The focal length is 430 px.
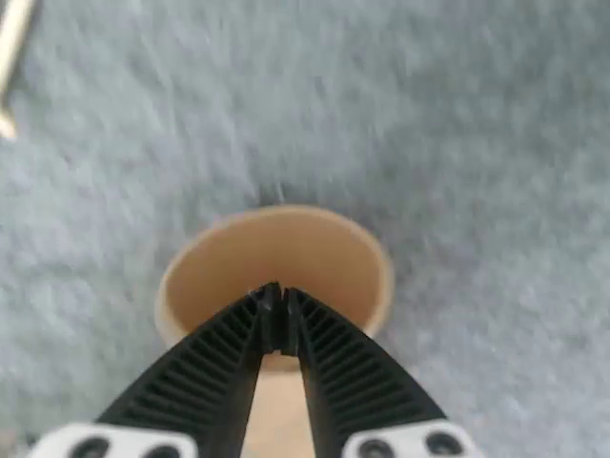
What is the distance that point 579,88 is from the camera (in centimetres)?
15.2

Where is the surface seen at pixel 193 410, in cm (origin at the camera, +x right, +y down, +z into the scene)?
(-2.3, 3.4, 8.2)

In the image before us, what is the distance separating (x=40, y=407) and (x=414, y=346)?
0.21m

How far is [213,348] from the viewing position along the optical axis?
9.9 cm

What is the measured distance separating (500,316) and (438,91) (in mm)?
107

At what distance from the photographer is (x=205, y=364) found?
9.4 cm

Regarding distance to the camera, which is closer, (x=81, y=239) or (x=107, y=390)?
(x=81, y=239)

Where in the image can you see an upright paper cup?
(277, 239)

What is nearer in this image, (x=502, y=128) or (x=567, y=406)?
(x=502, y=128)

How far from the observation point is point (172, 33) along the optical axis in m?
0.15

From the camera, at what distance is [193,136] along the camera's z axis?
165 mm

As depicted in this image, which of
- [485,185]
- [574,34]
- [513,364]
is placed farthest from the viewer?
[513,364]

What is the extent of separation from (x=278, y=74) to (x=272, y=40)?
11mm

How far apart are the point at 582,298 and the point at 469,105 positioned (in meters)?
0.10

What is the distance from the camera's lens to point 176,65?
0.505 feet

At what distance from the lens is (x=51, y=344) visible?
0.21 m

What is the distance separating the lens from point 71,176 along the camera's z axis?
6.89 inches

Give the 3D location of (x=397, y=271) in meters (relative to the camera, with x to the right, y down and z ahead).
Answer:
(0.036, 0.018, 0.189)
